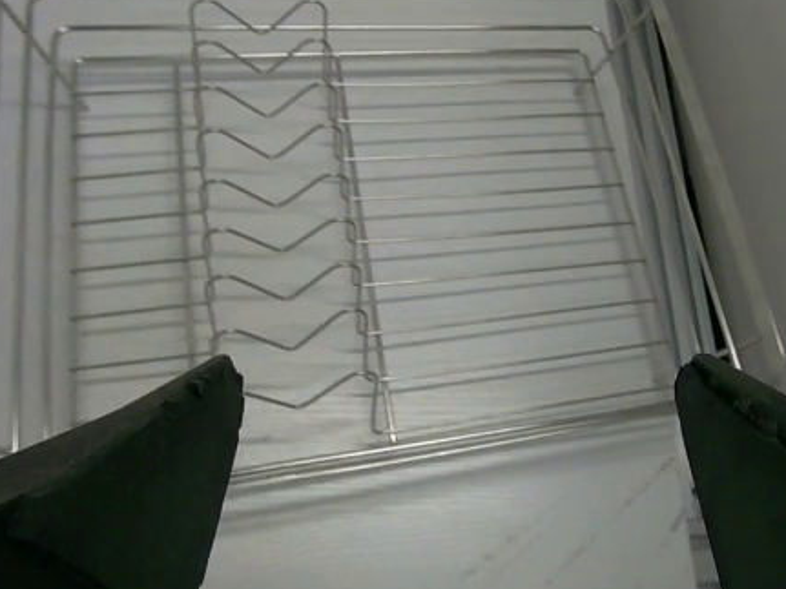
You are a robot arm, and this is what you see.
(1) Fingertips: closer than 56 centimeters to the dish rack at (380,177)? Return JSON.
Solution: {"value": true}
